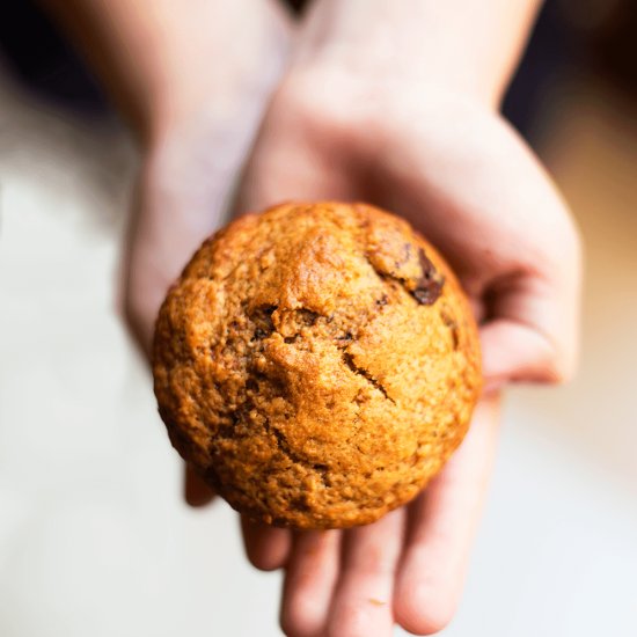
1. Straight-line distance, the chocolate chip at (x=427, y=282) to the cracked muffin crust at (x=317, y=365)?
3.4 cm
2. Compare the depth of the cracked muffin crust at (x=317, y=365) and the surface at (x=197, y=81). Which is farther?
The surface at (x=197, y=81)
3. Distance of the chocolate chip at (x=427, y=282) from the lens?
26.1 cm
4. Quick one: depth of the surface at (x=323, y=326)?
25.0 cm
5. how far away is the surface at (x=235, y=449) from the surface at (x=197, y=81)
14.3 cm
